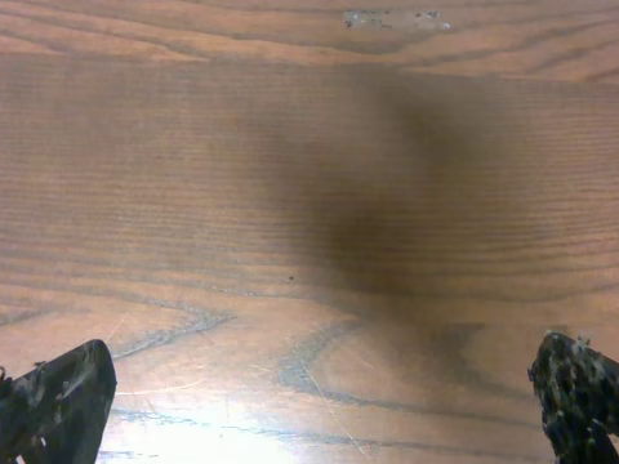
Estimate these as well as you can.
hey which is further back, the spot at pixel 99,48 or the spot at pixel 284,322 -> spot at pixel 99,48
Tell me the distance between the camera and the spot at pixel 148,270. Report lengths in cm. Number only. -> 26.5
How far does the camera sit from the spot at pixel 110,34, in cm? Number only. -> 30.3
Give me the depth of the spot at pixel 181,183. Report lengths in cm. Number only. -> 27.9
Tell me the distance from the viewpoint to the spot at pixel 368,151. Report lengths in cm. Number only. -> 28.9
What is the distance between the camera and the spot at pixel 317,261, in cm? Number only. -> 27.0
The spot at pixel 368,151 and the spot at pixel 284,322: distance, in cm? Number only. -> 12.9
